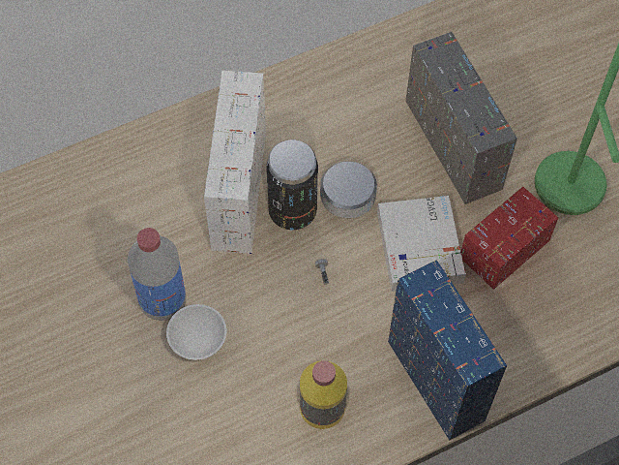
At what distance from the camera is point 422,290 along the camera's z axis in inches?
62.04

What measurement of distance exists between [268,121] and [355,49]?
0.197 m

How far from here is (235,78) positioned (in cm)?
178.1

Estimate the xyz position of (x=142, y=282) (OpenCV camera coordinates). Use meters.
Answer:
(-0.226, 0.068, 1.673)

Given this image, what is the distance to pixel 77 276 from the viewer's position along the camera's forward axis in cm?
181.1

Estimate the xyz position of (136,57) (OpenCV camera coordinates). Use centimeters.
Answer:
(-38.7, -39.1, 276.3)

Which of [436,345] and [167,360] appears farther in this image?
[167,360]

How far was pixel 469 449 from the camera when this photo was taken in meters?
2.340

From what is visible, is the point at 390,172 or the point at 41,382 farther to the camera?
the point at 390,172

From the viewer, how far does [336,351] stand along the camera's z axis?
175.8 cm

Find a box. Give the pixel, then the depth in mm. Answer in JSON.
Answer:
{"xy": [444, 350], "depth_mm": 1537}

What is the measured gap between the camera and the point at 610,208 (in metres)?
1.870

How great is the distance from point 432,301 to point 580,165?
0.404 metres

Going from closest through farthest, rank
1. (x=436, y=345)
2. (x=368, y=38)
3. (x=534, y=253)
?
(x=436, y=345)
(x=534, y=253)
(x=368, y=38)

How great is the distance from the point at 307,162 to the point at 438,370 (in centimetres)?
35.2

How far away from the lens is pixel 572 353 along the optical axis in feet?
5.771

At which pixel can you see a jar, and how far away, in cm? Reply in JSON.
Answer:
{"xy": [292, 184], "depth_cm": 173.3}

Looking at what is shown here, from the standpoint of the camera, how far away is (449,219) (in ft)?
5.989

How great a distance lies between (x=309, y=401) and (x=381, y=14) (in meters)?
1.409
